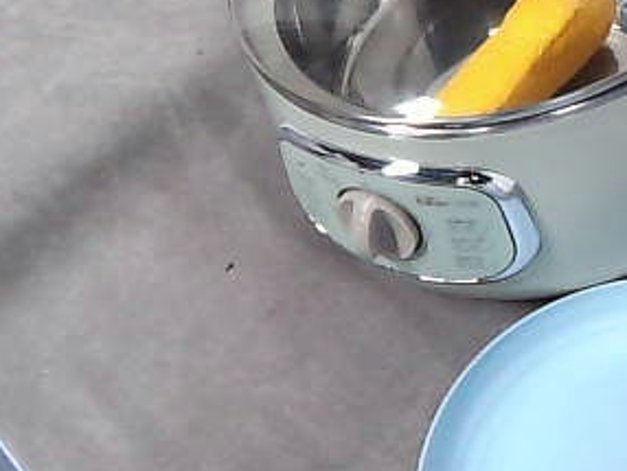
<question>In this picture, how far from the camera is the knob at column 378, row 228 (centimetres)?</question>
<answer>~40.4 cm.</answer>
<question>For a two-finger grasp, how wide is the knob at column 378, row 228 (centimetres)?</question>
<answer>~3.3 cm.</answer>
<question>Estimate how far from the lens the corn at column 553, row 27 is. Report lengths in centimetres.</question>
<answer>~43.6 cm.</answer>
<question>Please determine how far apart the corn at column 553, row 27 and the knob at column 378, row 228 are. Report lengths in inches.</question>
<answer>~4.9 in.</answer>
